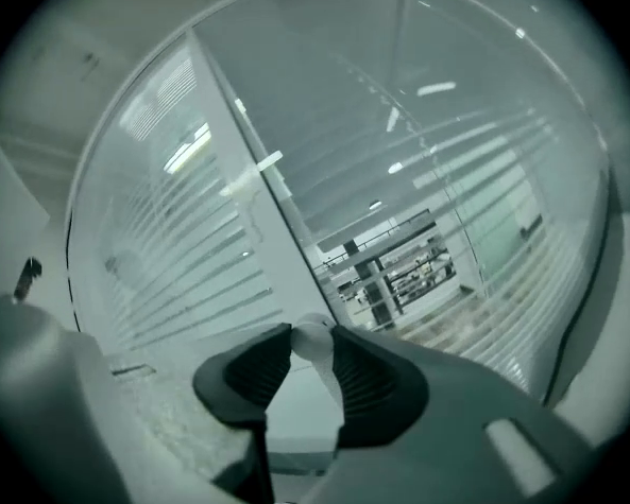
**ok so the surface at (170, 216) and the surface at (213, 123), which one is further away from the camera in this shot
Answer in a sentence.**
I'd go with the surface at (170, 216).

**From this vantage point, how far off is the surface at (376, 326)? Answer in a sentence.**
I'd say 12.2 cm.

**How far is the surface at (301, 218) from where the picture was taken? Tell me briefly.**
12.5 cm.

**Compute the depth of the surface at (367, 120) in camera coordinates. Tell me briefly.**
Looks like 11.8 cm.

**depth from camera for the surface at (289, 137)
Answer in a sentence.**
That's 12.7 cm.

